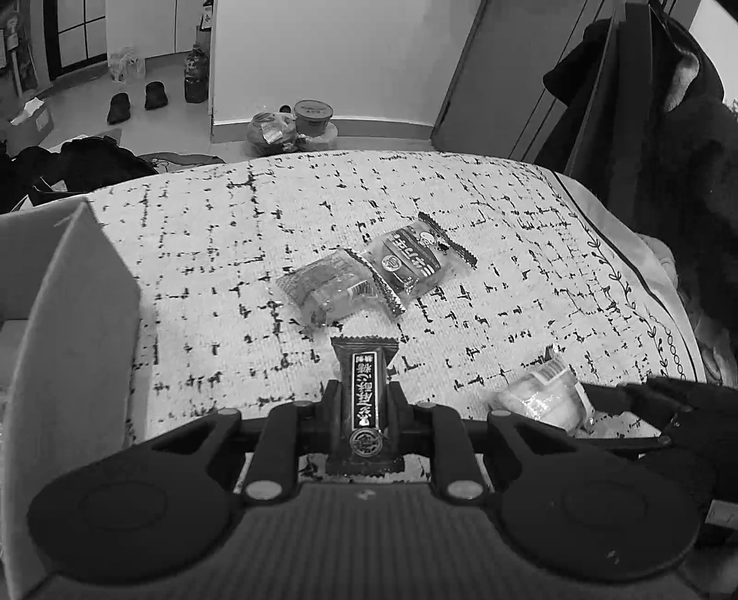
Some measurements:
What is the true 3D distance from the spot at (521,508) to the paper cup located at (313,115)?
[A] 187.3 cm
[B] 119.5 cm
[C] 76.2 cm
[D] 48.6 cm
B
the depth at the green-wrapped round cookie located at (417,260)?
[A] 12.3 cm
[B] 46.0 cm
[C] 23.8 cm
C
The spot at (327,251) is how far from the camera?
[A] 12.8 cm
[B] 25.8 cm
B
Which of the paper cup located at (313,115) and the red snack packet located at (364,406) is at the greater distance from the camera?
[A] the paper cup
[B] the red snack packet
A
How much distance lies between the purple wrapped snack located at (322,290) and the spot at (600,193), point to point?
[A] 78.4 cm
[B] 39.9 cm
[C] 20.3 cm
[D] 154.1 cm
B
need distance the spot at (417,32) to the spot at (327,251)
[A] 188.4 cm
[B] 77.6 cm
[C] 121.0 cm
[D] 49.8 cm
C
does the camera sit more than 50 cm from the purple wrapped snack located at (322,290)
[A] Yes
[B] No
B
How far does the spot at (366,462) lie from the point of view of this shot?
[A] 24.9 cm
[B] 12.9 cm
B
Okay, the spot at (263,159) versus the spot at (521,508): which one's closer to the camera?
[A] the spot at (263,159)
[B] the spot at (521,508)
B
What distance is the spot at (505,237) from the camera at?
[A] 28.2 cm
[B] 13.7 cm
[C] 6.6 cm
A
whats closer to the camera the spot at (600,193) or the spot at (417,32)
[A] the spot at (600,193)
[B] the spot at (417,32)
A
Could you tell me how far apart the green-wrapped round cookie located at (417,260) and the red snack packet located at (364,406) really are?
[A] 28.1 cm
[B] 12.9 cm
B
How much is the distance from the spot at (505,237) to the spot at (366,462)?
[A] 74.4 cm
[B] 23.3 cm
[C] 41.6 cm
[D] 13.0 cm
B
